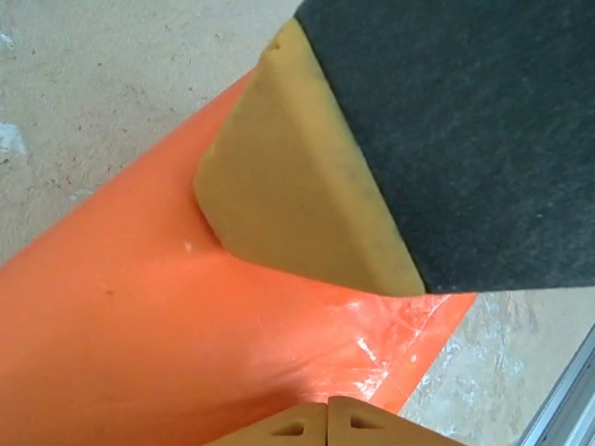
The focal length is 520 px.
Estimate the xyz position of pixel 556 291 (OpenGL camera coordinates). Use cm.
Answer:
(18.0, -4.8, -34.7)

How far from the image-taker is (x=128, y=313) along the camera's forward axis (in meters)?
0.079

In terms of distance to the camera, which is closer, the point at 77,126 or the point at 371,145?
the point at 371,145

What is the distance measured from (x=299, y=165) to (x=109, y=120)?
20.0 cm

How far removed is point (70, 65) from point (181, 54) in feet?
0.169

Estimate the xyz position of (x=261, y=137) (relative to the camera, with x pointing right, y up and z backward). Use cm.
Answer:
(-0.4, 1.0, -6.3)

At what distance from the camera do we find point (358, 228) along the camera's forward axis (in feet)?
0.193

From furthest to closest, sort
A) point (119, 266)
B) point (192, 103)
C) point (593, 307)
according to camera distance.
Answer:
1. point (593, 307)
2. point (192, 103)
3. point (119, 266)

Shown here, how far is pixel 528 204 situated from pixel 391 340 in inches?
2.10

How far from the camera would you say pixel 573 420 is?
333 mm

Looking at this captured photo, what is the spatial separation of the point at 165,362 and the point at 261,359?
1.7 centimetres

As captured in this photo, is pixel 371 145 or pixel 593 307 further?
pixel 593 307

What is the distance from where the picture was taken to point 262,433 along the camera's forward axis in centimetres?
7.7

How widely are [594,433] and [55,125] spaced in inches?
14.96

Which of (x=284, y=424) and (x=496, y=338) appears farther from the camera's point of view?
(x=496, y=338)

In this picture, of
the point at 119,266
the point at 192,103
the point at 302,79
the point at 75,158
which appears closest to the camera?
the point at 302,79

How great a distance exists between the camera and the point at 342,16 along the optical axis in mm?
54

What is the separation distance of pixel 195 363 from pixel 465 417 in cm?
25.8

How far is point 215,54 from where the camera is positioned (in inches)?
10.45

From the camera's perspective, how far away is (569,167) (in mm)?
53

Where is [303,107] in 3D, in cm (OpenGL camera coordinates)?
(0.1, 1.3, -5.7)

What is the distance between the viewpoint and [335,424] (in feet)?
0.258

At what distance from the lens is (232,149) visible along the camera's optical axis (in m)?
0.070
